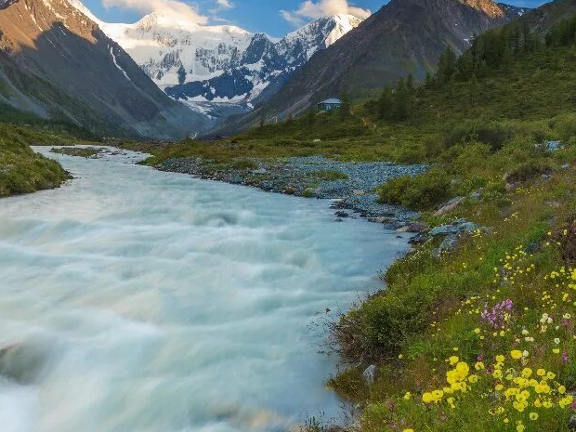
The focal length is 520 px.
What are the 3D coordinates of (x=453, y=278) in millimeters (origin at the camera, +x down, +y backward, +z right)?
(1229, -10629, 3349)

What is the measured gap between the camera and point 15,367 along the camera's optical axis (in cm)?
1049

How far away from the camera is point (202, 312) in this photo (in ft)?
43.4

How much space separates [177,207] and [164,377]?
19.3 metres

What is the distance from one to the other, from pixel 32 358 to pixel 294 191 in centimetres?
2512

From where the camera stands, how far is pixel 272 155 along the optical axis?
2633 inches

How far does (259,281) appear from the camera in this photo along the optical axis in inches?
624

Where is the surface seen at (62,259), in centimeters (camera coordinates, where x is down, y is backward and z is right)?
(144, -1763, -762)

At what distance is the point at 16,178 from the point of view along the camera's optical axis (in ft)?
103

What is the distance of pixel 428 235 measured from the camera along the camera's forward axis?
1780 centimetres

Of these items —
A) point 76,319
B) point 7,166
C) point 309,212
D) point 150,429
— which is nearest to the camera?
point 150,429

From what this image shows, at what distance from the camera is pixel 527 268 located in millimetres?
9673

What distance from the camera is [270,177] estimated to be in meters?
42.0

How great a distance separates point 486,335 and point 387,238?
12167 millimetres

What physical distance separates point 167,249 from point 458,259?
1087 centimetres

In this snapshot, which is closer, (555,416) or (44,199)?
(555,416)

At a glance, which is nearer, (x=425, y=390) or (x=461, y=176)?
(x=425, y=390)

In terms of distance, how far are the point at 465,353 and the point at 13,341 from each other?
9172mm

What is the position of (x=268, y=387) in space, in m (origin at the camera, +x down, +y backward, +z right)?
(3.16, -9.90, -0.37)

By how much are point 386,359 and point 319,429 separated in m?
2.13

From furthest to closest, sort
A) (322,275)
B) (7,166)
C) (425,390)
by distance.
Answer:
(7,166)
(322,275)
(425,390)

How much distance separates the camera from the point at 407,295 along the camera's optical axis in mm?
10467
